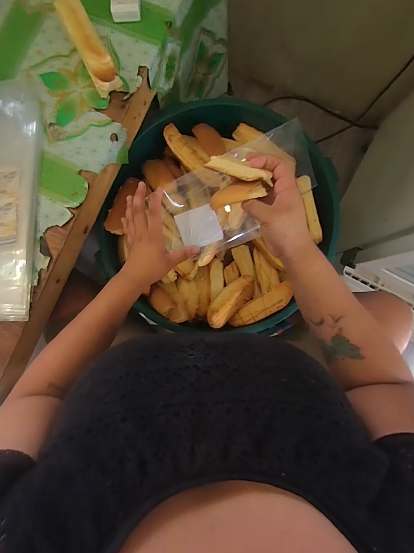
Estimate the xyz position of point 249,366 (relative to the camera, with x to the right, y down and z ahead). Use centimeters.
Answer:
(3.4, 7.5, 22.4)

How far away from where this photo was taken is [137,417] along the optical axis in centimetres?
18.2

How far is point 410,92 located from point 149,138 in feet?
2.711

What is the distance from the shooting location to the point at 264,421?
0.186 metres

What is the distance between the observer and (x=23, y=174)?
1.339 feet

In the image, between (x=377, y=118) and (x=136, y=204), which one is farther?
(x=377, y=118)

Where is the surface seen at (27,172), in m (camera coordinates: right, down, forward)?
(-0.284, -0.159, 0.410)

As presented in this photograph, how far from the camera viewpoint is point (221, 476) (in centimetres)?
15.9

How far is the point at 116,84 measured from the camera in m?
0.424

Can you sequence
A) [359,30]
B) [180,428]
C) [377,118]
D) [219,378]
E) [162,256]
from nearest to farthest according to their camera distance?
[180,428], [219,378], [162,256], [359,30], [377,118]

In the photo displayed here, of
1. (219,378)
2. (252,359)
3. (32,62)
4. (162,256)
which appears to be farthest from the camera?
(32,62)

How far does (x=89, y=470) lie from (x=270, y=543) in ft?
0.358

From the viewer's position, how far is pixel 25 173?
0.409m

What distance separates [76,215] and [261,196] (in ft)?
0.921

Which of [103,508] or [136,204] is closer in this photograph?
[103,508]

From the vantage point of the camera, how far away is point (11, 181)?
1.315 ft

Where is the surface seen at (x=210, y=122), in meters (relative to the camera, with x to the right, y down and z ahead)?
(0.002, -0.300, 0.563)

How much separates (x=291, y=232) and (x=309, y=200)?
0.830ft

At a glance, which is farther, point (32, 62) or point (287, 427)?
point (32, 62)

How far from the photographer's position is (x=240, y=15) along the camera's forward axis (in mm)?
907

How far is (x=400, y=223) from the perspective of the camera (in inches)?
22.92

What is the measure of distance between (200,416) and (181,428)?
17mm

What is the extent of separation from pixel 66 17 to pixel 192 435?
22.66 inches
